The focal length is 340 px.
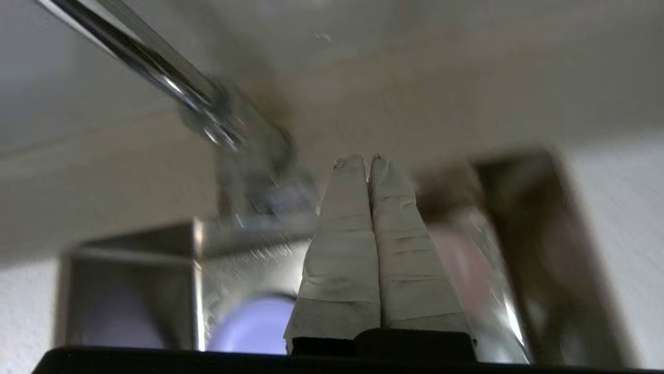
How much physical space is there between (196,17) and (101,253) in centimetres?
31.0

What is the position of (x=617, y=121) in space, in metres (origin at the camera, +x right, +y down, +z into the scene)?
(0.235, -0.055, 0.274)

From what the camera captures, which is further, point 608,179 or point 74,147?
point 74,147

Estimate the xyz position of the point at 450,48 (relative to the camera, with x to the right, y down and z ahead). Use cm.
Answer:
(10.6, -12.7, 30.3)

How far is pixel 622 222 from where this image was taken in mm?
262

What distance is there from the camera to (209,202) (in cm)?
34.0

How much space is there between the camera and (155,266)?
48.4 centimetres

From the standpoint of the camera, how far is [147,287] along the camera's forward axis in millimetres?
471

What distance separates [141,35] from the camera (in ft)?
0.575

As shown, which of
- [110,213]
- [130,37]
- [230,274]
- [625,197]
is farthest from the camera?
[230,274]

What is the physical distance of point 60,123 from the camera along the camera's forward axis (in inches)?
13.38

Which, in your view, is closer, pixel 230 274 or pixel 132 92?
pixel 132 92

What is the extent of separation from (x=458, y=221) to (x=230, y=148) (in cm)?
34.1

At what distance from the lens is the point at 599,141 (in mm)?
274

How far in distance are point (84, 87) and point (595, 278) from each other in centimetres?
46.6

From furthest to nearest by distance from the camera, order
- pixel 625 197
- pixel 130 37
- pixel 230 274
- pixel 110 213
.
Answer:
pixel 230 274, pixel 110 213, pixel 625 197, pixel 130 37

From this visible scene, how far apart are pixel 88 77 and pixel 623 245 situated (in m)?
0.460

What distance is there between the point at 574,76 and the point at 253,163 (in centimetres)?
28.2

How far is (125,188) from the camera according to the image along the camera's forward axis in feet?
1.213

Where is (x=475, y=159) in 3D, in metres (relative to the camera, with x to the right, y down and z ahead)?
(0.122, -0.025, 0.289)

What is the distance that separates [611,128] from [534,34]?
0.103 metres

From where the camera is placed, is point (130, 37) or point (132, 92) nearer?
point (130, 37)

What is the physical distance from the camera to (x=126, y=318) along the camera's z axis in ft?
1.424
